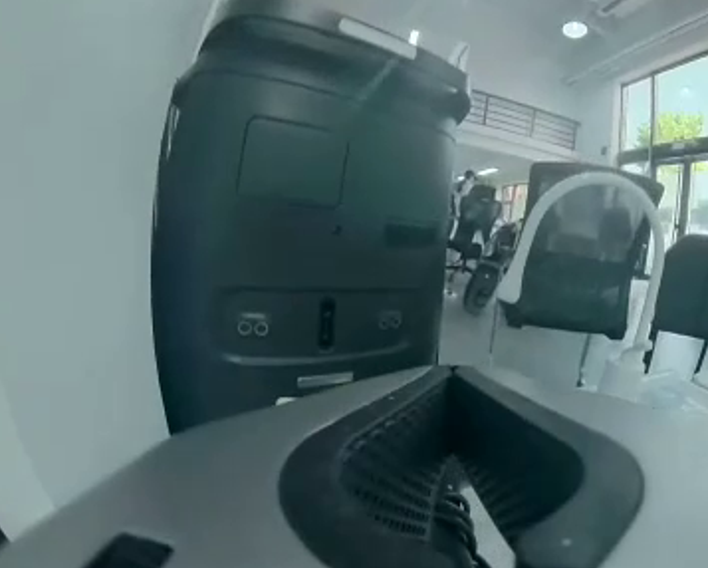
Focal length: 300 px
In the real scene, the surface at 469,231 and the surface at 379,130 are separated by 9.9 ft, point to point.
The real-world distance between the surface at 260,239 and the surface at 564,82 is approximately 25.2 ft.
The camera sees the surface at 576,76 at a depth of 13.7 ft.
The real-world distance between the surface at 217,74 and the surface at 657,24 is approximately 22.6 ft.
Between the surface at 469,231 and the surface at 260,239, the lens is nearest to the surface at 260,239.
